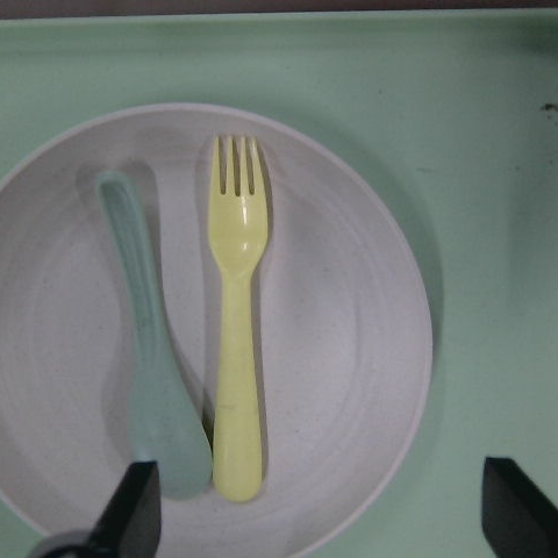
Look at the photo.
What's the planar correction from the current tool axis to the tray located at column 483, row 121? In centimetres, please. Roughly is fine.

To center the tray located at column 483, row 121 on the tool axis, the gripper moves 8 centimetres to the right and 12 centimetres up.

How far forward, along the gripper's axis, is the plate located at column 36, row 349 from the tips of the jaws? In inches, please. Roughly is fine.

Approx. 3 inches.

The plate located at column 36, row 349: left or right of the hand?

Left, judging by the image.

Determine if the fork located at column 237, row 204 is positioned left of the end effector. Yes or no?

Yes

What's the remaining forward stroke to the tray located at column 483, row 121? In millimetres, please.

I'd say 87 millimetres.

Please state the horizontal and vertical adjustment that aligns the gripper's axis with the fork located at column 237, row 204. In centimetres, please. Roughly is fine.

Move 3 centimetres to the left and 8 centimetres up.

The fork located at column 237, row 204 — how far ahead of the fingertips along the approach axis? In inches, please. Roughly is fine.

Estimated 3 inches.

